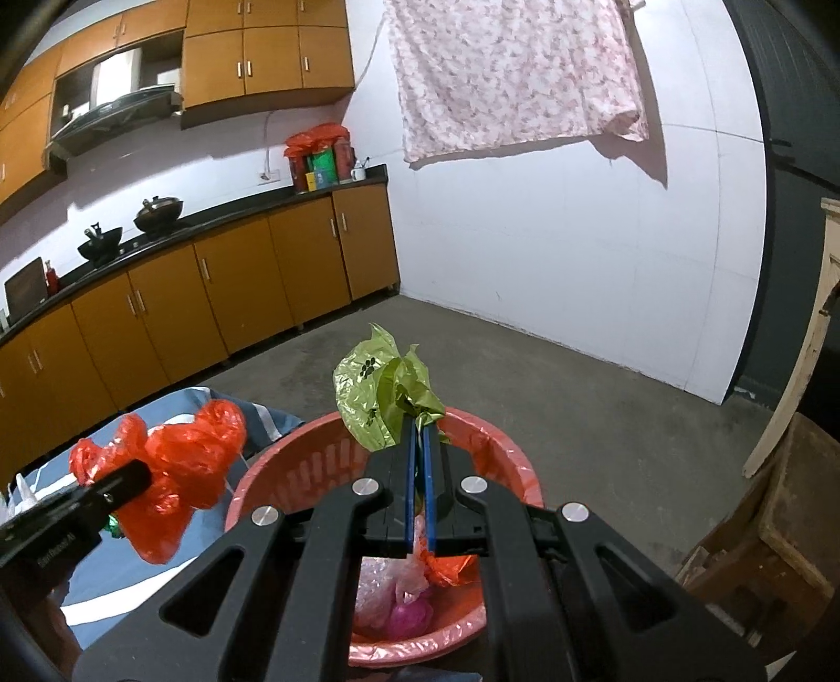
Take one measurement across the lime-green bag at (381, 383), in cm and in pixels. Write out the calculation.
True size ≈ 3.8 cm
Opposite edges: (337, 405), (424, 364)
Size in pixels = sqrt((424 - 337)^2 + (405 - 364)^2) = 96 px
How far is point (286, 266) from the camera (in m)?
1.62
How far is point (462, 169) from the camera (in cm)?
136.5
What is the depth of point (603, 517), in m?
0.63
